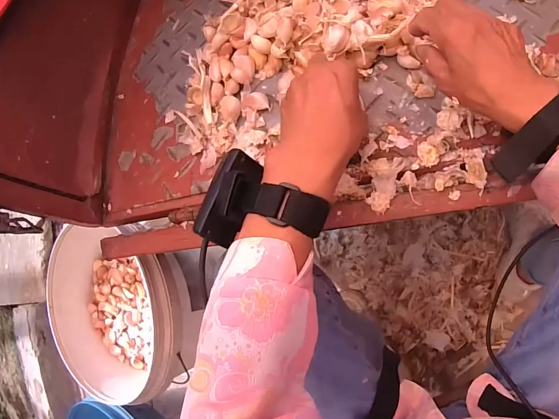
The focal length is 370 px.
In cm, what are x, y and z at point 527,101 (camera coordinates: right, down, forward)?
(16.2, -7.5, 20.0)

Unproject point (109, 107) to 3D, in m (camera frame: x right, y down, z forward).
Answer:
(-0.245, -0.133, 0.464)

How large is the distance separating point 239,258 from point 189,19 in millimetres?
389

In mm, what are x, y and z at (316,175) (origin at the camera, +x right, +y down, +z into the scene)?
(24, -23, 246)

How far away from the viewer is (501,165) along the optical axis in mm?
216

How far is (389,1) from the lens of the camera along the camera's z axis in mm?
323

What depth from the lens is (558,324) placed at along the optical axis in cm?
25.9

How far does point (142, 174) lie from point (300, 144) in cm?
25.7

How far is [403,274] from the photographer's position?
25.57 inches

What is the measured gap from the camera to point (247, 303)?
0.23 metres

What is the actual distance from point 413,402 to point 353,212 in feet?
0.82

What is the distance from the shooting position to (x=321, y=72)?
27.1 cm

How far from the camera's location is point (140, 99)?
457 mm

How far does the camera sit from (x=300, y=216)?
242 mm

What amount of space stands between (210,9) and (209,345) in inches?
16.79

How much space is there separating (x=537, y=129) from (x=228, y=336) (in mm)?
239

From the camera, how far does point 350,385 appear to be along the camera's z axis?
37.5 centimetres
